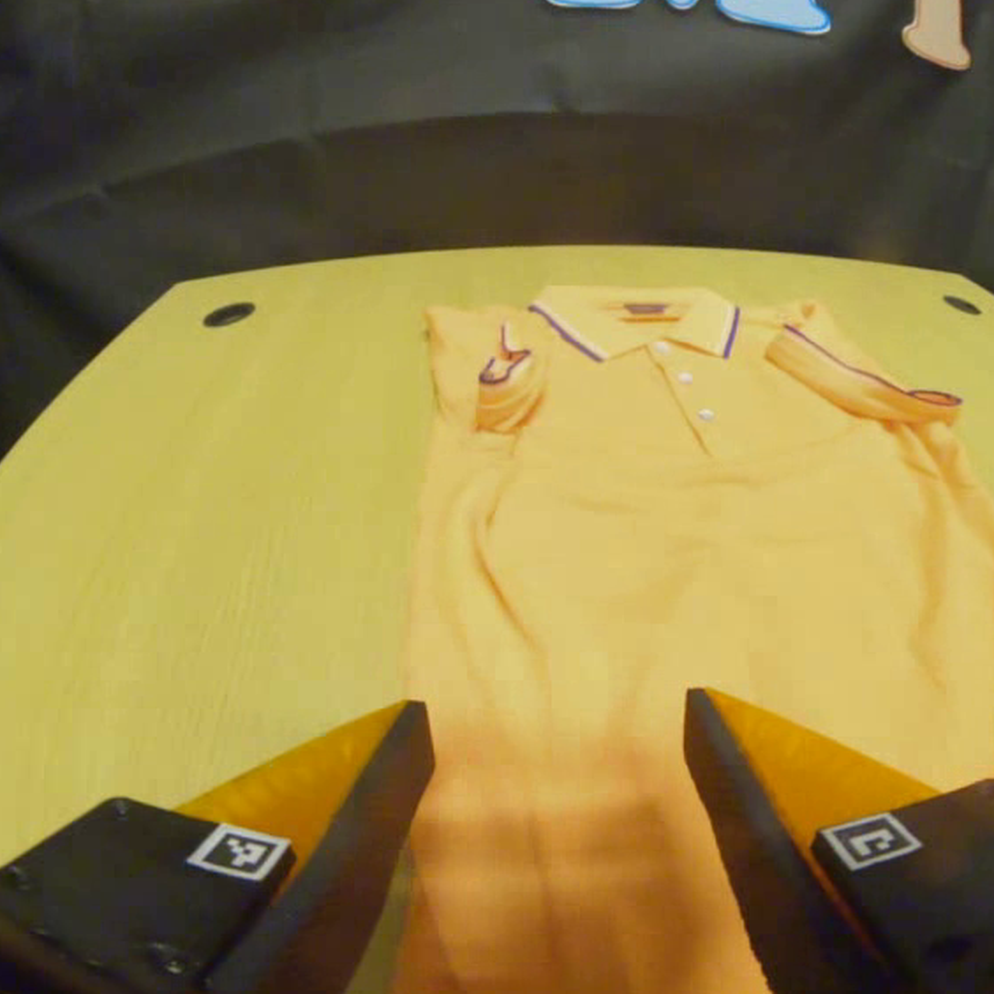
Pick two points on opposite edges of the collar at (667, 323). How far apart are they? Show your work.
Physical size ≈ 15.6 cm
Endpoints: (550, 322), (737, 325)
Size in the image = sqrt((737 - 550)^2 + (325 - 322)^2) = 187 px
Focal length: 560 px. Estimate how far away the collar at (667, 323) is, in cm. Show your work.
Distance from the camera = focal length * physical size / size in the image = 560 * 15.6 / 187 = 46.7 cm
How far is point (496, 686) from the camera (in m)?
0.20
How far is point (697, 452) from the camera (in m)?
0.32
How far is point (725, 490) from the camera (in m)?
0.29
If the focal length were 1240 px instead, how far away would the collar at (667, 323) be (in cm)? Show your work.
Distance from the camera = focal length * physical size / size in the image = 1240 * 15.6 / 187 = 103.4 cm
